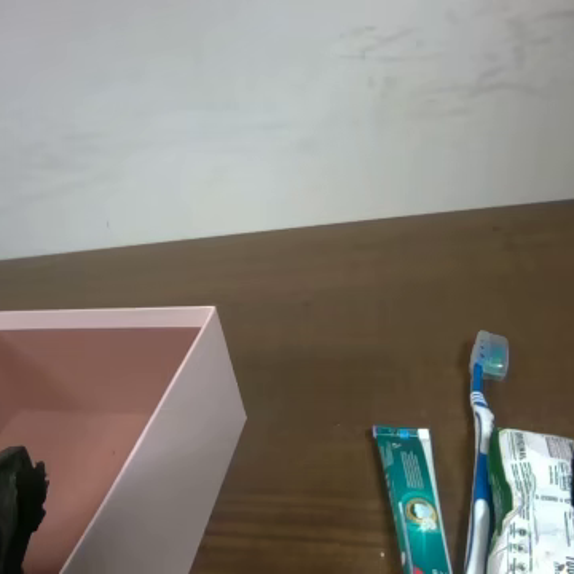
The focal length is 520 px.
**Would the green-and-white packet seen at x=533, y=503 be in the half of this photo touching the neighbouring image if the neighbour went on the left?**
no

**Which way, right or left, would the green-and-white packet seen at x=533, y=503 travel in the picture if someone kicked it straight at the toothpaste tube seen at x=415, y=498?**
left

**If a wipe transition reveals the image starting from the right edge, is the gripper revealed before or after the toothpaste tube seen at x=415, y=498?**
after

